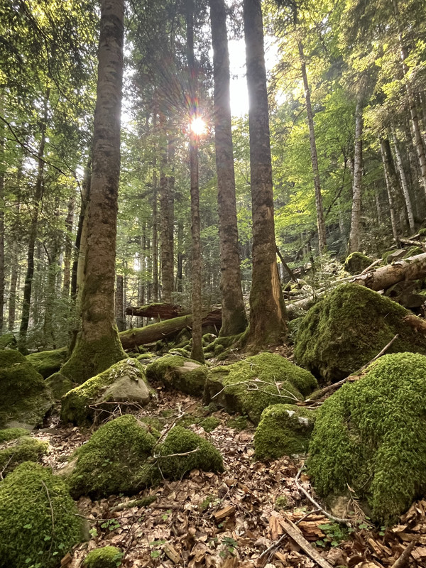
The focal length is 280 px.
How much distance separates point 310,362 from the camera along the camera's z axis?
4.43 meters

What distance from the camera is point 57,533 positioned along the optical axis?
2.05m

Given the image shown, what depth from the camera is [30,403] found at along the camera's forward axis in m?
4.67

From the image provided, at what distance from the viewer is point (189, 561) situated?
1858 millimetres

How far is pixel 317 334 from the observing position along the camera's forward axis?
4602mm

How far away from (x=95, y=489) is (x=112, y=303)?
4079 millimetres

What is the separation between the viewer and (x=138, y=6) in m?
9.70

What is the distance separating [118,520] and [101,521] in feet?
0.45

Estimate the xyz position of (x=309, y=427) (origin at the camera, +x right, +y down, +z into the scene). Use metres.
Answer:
(1.03, 1.54, 2.97)

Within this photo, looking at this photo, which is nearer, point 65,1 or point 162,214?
point 65,1

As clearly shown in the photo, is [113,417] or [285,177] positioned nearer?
[113,417]

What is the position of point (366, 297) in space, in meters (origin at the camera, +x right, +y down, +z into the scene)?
(2.26, 0.19, 4.09)

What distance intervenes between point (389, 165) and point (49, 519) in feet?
62.1

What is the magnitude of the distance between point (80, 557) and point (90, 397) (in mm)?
2437

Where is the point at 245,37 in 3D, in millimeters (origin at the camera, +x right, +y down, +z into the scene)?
(937, -7133, 8039)

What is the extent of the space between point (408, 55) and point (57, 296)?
47.8ft

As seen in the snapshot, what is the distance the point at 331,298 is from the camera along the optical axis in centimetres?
451

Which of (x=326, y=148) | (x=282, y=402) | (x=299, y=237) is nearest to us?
(x=282, y=402)

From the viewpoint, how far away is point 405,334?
379 cm

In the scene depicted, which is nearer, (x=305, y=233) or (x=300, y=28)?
(x=300, y=28)

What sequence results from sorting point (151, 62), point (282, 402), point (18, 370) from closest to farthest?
1. point (282, 402)
2. point (18, 370)
3. point (151, 62)

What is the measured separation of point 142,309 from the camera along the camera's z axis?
11406 mm

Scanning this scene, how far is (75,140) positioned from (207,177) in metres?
11.8
